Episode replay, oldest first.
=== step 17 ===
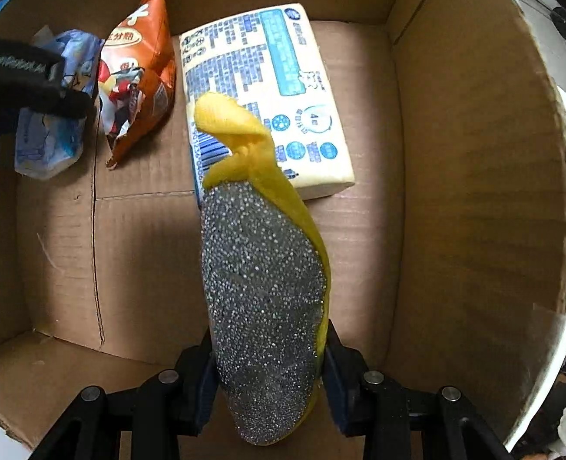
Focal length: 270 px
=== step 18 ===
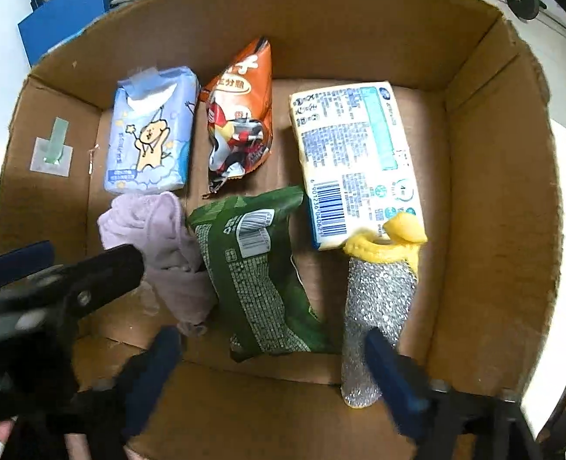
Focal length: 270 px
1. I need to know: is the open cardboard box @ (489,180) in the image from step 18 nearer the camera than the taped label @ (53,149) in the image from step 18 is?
Yes.
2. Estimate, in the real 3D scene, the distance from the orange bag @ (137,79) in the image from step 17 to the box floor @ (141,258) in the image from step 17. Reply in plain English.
The distance is about 109 mm.
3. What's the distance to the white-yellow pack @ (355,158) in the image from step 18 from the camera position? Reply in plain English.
Roughly 128 mm.
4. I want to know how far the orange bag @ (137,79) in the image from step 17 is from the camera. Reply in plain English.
Roughly 101 mm from the viewpoint.
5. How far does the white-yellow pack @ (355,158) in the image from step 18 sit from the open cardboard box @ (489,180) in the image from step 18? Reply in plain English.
About 91 mm.
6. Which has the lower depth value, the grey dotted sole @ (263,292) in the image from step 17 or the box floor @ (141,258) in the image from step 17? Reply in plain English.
Closer: the grey dotted sole
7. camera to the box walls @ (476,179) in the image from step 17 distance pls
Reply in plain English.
Approximately 83 mm.
